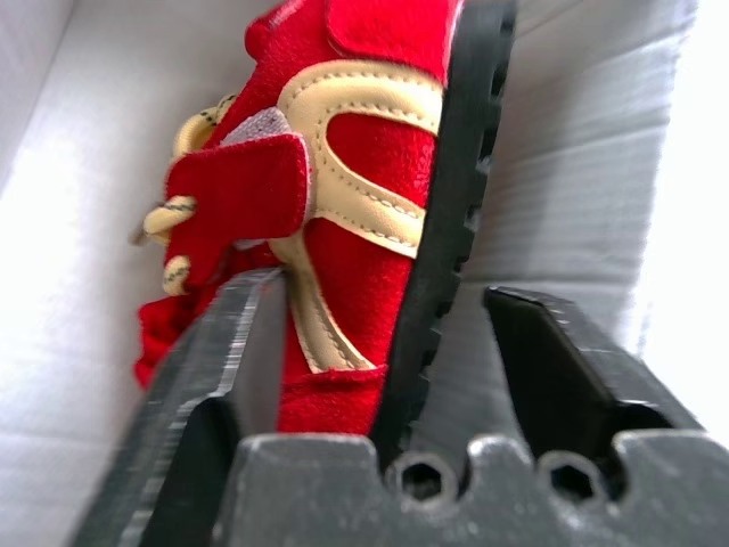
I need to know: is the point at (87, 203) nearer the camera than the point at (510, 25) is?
No
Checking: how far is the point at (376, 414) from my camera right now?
99 millimetres
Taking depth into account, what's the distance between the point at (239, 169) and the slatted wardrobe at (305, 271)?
I can't tell, because I don't see any slatted wardrobe.
